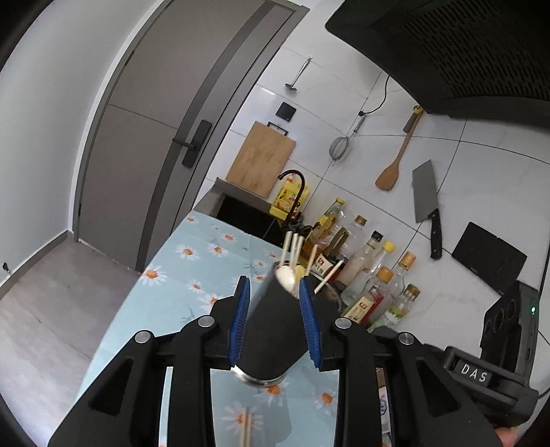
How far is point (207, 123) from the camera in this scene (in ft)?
3.334

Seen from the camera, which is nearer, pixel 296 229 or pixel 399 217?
pixel 399 217

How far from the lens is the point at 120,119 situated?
0.909 m

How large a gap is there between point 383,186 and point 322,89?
747 mm

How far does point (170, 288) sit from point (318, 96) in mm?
1173

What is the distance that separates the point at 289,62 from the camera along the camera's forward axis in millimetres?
921

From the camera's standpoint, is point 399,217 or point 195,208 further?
point 195,208

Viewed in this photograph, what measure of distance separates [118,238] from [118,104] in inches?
36.22

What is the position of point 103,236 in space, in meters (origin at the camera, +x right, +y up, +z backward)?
(-1.262, -0.047, -1.180)

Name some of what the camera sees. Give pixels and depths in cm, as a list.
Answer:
- cutting board (261, 158): 110.7 cm
- black utensil holder (275, 327): 22.3 cm
- black tap (302, 186): 104.8 cm
- daisy-print cloth (193, 275): 40.5 cm
- white spoon (287, 275): 23.8 cm
- cleaver (425, 196): 46.3 cm

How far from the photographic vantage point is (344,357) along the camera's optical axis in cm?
6.3

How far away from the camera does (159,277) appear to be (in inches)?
13.51

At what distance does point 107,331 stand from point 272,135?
1.105 metres

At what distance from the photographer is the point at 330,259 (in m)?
0.627

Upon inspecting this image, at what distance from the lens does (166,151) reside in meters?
1.052

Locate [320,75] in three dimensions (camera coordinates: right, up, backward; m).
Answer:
(0.252, 0.884, -0.964)

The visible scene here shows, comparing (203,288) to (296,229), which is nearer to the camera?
(203,288)

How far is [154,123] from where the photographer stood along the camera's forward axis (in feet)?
3.189
